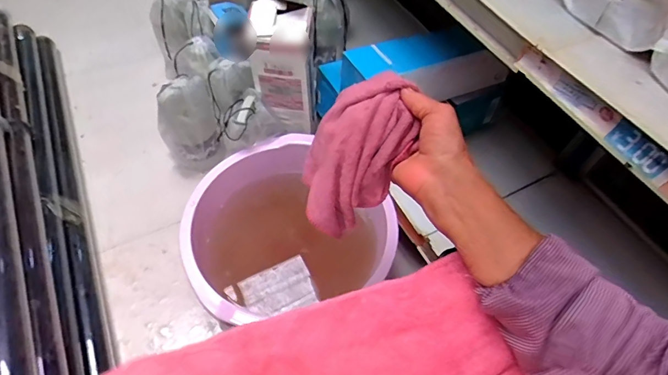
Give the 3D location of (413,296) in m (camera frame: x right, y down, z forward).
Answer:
(0.078, 0.106, 0.396)

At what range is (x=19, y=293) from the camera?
603 mm

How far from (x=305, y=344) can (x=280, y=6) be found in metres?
0.625

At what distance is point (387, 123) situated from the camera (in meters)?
0.402

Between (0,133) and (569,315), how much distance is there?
0.951 meters

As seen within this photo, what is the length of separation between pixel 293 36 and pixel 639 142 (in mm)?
552

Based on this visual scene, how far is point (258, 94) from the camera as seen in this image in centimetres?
81.1

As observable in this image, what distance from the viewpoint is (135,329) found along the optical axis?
77.9 cm

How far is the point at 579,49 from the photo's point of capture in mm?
547

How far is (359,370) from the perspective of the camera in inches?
14.74

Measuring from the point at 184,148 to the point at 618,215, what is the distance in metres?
0.946

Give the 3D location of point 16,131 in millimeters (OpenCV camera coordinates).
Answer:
(-637, -112, 814)

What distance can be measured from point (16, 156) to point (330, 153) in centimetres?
71.8

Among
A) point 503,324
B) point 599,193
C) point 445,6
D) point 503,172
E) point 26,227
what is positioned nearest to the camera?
point 503,324

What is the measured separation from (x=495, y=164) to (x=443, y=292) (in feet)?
2.157

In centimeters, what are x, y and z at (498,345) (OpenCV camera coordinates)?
(14.2, 13.6, 35.0)

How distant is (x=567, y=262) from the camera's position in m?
0.321

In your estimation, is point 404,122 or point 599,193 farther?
point 599,193

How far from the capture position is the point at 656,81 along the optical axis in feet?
1.514

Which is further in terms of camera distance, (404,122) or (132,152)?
(132,152)

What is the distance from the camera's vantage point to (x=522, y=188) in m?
0.923

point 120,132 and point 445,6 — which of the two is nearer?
point 445,6

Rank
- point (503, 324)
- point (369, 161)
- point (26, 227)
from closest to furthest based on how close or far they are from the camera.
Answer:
point (503, 324)
point (369, 161)
point (26, 227)
